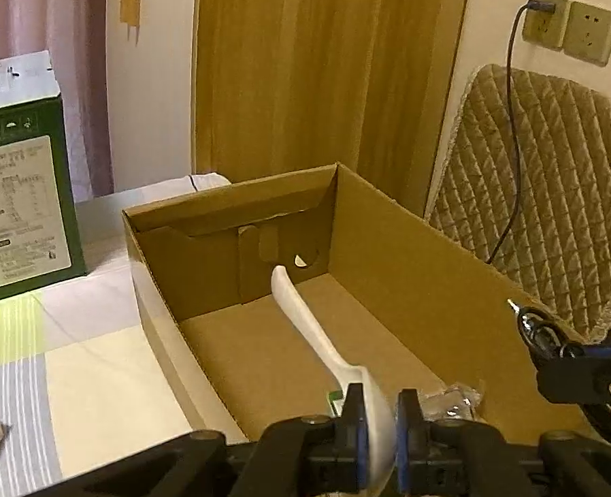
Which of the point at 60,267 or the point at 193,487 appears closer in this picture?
the point at 193,487

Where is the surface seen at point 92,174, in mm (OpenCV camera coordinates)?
(-653, -226, 1439)

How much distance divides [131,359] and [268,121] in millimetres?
453

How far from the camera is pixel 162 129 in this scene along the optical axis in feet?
2.817

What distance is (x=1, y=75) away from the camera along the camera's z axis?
50.7 centimetres

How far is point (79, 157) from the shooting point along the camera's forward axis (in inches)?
54.77

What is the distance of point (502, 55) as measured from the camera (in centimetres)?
80.5

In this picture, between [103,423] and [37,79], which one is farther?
[37,79]

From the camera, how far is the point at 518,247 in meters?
0.777

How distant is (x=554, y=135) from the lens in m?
0.693

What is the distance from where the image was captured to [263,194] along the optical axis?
0.452 m

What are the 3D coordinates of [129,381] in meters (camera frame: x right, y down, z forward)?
(-0.155, 0.112, 0.412)

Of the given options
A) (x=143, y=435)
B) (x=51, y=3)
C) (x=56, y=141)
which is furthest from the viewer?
(x=51, y=3)

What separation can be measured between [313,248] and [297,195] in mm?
71

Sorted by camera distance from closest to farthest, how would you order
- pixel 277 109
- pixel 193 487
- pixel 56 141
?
pixel 193 487 → pixel 56 141 → pixel 277 109

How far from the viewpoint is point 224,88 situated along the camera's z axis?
0.700 metres

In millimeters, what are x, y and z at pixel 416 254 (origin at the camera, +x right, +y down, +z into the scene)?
(92, 5, 417)

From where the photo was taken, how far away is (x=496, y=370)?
36.3 cm

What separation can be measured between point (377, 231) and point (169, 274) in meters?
0.191

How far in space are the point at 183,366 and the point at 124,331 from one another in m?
0.193

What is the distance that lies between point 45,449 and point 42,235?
0.226 metres

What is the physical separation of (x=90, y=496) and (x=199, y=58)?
2.200 ft

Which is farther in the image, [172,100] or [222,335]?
[172,100]
